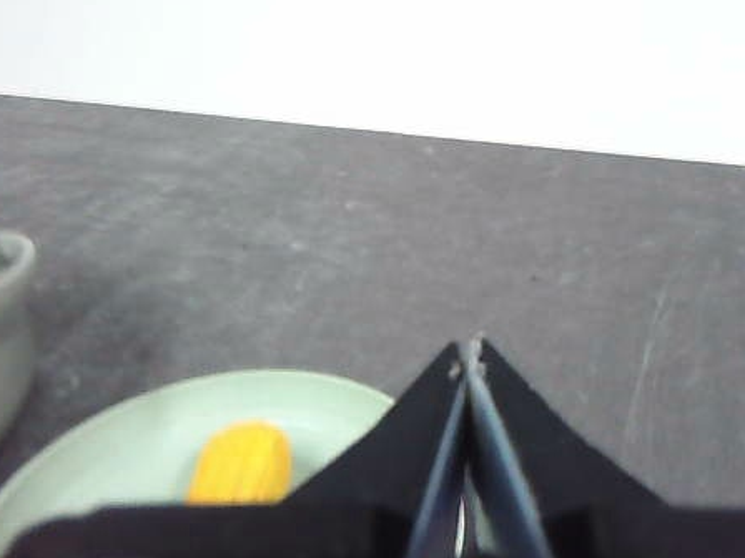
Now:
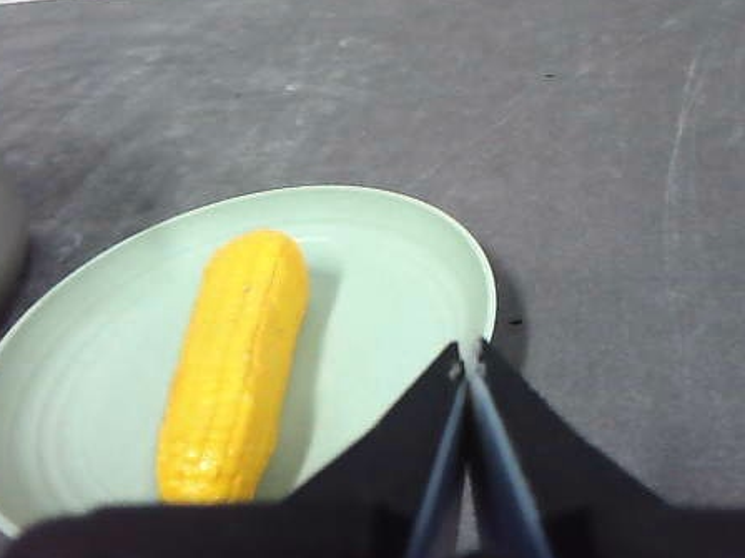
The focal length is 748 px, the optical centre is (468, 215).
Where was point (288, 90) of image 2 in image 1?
[292, 249]
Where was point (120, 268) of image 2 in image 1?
[117, 430]
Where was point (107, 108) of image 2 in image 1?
[118, 237]
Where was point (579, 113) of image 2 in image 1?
[557, 326]
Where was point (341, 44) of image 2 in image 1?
[347, 207]
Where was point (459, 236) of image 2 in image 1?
hidden
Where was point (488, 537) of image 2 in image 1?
on the gripper
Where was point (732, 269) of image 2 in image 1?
hidden
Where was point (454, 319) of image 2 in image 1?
hidden
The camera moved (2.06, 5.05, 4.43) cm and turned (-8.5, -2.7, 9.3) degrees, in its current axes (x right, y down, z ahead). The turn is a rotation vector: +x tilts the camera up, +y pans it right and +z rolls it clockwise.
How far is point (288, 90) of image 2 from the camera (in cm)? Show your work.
Match in image 1: (292, 249)
Lens distortion: small
Corrected for the turn = (292, 249) rotated by (8.5, 2.7, -9.3) degrees = (327, 163)
Disparity in y = 163 - 90 = 73 px
Pixels from centre = 163 - 215 = -52 px
Depth = (focal length × move down - pixels from centre × move ahead) / disparity = (748 × 5.05 - (-52) × 4.43) / 73 = (3777.4 - (-230.36)) / 73 = 4007.76 / 73 = 54.9 cm
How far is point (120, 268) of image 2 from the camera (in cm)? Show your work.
Match in image 1: (117, 430)
Lens distortion: small
Corrected for the turn = (117, 430) rotated by (8.5, 2.7, -9.3) degrees = (199, 359)
Disparity in y = 359 - 268 = 91 px
Pixels from centre = 359 - 215 = 144 px
Depth = (focal length × move down - pixels from centre × move ahead) / disparity = (748 × 5.05 - 144 × 4.43) / 91 = (3777.4 - 637.92) / 91 = 3139.48 / 91 = 34.5 cm
